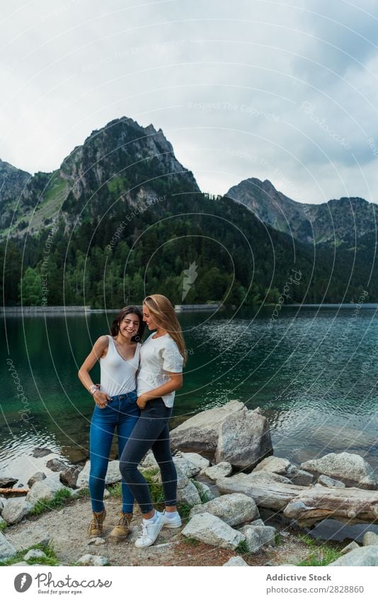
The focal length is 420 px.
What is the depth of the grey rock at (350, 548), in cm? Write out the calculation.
Edge pixels: (340, 553), (358, 543)
True span ≈ 26.0 cm
Span in pixels = √((358 − 340)² + (553 − 543)²) = 21 px
Distance = focal length × true span / span in pixels = 420 × 26.0 / 21 = 520.0 cm
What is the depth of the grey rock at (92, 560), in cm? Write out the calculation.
Edge pixels: (77, 560), (108, 562)
True span ≈ 32.5 cm
Span in pixels = √((108 − 77)² + (562 − 560)²) = 31 px
Distance = focal length × true span / span in pixels = 420 × 32.5 / 31 = 440.3 cm
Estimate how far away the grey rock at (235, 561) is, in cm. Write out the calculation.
Edge pixels: (222, 564), (248, 564)
True span ≈ 25.8 cm
Span in pixels = 248 − 222 = 26 px
Distance = focal length × true span / span in pixels = 420 × 25.8 / 26 = 416.8 cm
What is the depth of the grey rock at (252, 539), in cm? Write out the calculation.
Edge pixels: (248, 525), (256, 553)
True span ≈ 34.0 cm
Span in pixels = √((256 − 248)² + (553 − 525)²) = 29 px
Distance = focal length × true span / span in pixels = 420 × 34.0 / 29 = 492.4 cm
